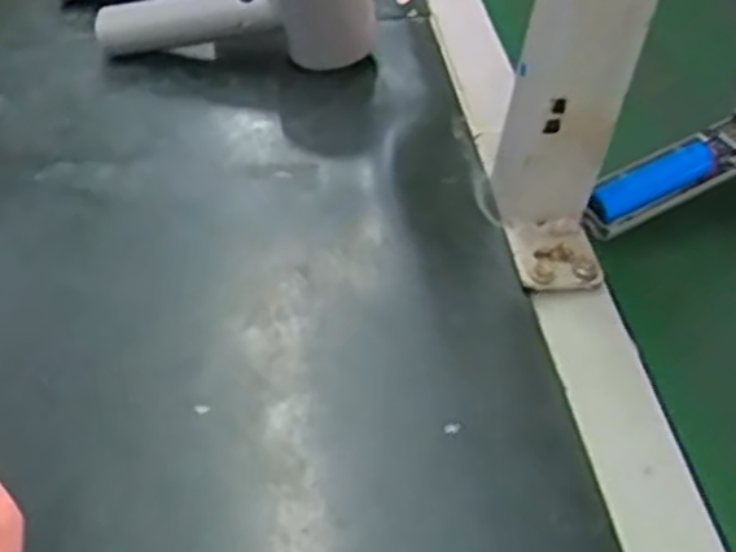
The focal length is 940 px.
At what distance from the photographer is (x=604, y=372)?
1.291 feet

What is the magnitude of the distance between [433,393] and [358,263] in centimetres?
8.5

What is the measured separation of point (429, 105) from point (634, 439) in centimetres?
25.1

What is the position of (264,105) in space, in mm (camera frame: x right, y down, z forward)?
(-58, -97, 534)

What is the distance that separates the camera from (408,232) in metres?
0.46

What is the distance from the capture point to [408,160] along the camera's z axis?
19.92 inches

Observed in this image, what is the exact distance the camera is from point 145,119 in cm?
53.3

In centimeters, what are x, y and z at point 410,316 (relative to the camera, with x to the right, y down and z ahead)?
(1.9, 1.8, 41.6)

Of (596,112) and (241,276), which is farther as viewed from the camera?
(241,276)

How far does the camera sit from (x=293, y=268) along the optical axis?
0.44m

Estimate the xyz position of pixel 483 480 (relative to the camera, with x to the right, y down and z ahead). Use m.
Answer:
(0.045, 0.080, 0.365)

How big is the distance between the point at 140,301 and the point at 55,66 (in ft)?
0.65

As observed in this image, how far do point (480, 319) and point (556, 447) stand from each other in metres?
0.07

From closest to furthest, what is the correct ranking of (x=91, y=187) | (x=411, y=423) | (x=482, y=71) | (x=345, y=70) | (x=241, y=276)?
(x=411, y=423) → (x=241, y=276) → (x=91, y=187) → (x=345, y=70) → (x=482, y=71)

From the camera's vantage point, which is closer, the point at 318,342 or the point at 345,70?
the point at 318,342

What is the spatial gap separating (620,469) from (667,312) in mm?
187

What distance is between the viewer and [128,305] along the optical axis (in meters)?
0.43

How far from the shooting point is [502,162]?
17.82 inches

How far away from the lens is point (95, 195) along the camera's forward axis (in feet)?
1.60

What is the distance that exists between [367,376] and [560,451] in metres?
0.09

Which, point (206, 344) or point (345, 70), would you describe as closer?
point (206, 344)

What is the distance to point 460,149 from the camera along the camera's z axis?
50.8 cm

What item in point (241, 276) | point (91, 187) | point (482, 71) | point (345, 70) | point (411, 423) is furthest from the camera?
point (482, 71)
